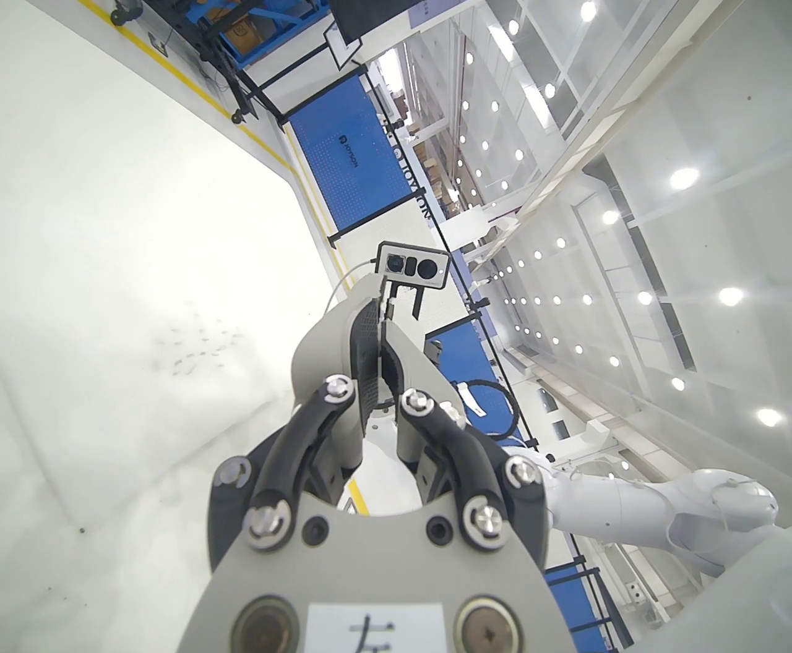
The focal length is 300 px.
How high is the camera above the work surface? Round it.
23 cm.
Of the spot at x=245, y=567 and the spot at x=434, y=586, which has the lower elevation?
The spot at x=245, y=567.
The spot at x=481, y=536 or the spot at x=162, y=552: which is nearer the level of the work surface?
The spot at x=162, y=552.
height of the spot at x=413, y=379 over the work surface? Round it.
22 cm.
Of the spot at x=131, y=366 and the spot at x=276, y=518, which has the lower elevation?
The spot at x=131, y=366.
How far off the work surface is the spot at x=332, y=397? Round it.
19 cm.
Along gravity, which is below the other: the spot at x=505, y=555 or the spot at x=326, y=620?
The spot at x=326, y=620.
